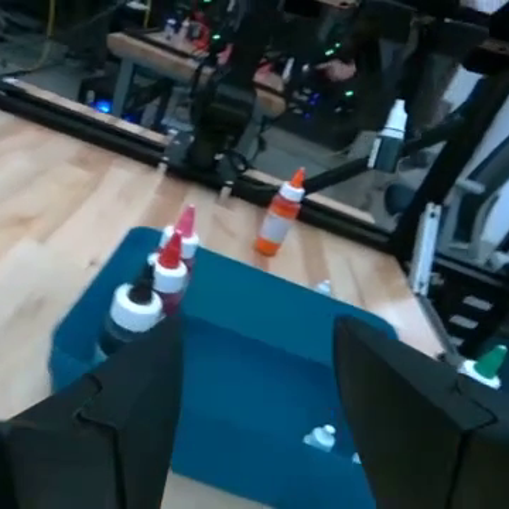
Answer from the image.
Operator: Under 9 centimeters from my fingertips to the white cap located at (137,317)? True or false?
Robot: False
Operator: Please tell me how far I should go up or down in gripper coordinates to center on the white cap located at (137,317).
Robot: Down: 6.5 centimeters
